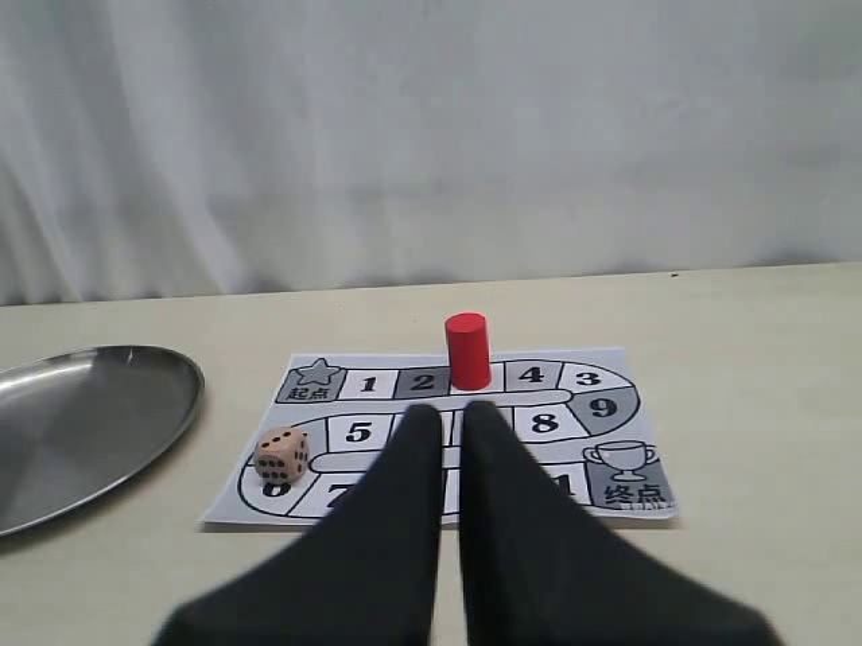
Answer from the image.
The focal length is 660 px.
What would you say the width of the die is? around 0.038m
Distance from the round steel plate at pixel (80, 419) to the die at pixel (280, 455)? around 0.230m
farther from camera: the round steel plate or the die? the round steel plate
